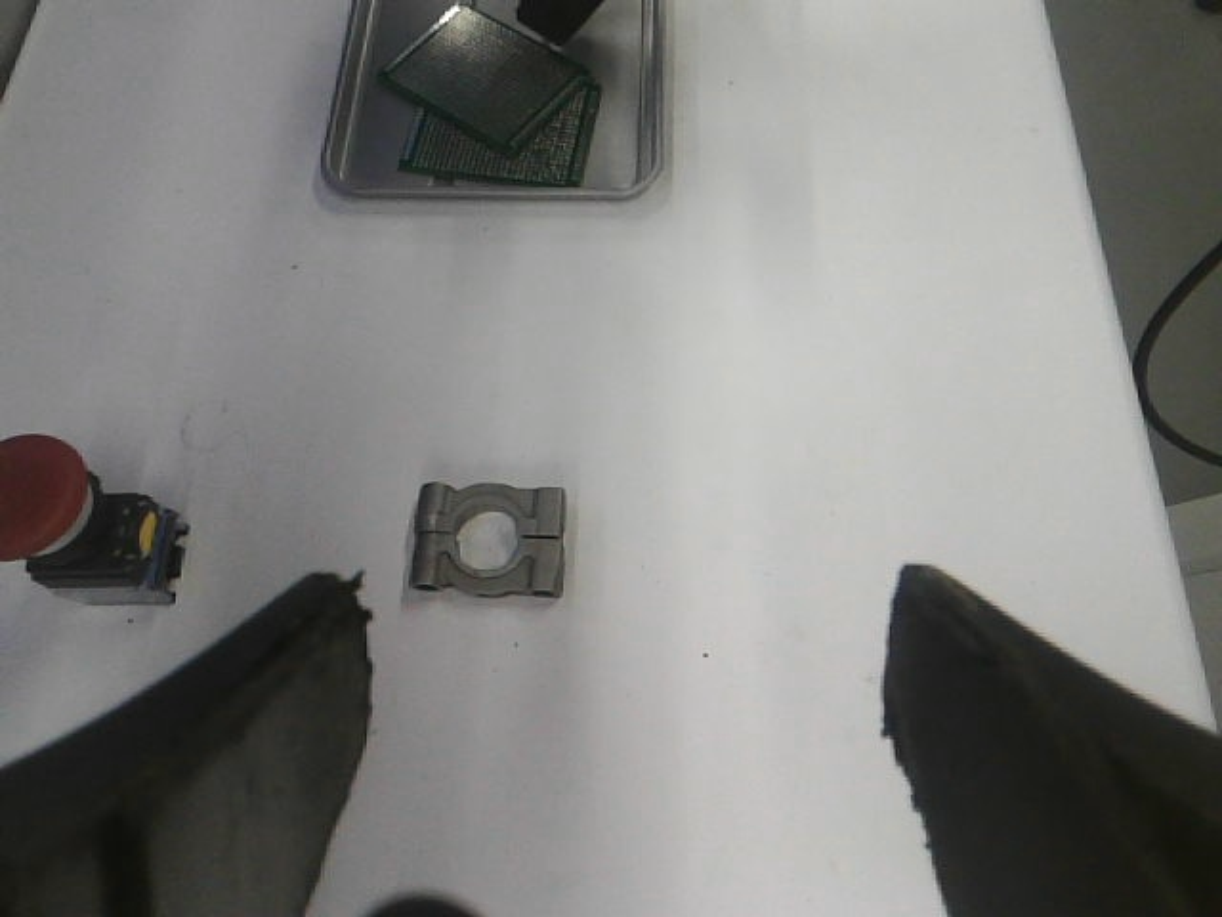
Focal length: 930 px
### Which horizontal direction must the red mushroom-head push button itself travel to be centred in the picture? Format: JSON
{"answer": "right"}

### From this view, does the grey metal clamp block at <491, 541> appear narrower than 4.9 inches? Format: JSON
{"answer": true}

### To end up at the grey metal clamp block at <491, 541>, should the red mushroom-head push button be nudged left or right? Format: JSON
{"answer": "right"}

